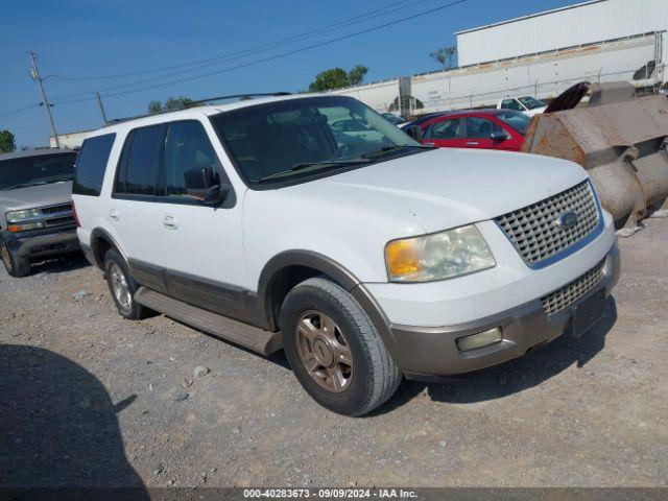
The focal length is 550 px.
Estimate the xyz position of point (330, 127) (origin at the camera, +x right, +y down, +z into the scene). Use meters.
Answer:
(-0.03, -0.94, 4.24)

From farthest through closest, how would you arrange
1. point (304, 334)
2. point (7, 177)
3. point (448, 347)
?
point (7, 177) > point (304, 334) > point (448, 347)

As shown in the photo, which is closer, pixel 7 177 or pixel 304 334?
pixel 304 334

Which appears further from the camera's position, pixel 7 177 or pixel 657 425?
pixel 7 177

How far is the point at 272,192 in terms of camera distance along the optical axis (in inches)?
134

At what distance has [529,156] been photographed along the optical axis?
12.4ft

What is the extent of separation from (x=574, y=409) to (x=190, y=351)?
3.08 m

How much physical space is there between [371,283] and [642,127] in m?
5.44

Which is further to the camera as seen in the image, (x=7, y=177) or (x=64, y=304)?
(x=7, y=177)

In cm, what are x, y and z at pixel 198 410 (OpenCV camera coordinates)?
(-92, 109, 379)

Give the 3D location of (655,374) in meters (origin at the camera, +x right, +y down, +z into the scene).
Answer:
(1.97, 0.76, 3.40)

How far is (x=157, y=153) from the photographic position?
4516 mm

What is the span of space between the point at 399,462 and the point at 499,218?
4.55ft

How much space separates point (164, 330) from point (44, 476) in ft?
7.33

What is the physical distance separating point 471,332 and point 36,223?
7350mm

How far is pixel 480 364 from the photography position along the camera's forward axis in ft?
9.11

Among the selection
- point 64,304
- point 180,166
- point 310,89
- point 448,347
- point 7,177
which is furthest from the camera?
point 310,89

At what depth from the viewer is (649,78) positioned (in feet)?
109

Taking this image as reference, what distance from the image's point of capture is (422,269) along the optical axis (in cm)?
274

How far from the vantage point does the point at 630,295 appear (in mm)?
4609

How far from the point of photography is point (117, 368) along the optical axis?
4652mm

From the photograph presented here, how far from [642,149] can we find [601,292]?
4.33 meters

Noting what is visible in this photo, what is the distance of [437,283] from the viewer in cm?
270
